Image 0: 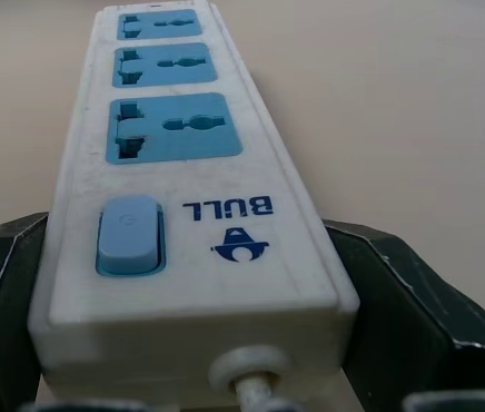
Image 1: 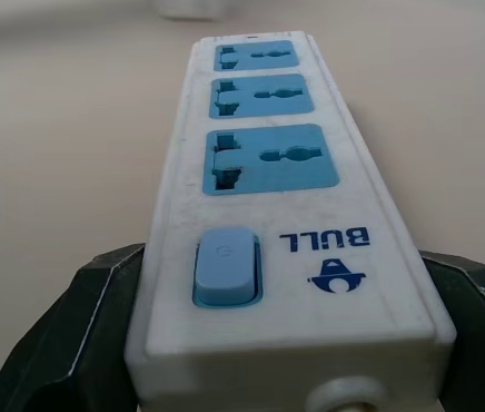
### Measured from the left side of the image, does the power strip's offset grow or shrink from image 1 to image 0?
shrink

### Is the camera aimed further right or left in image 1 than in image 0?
left

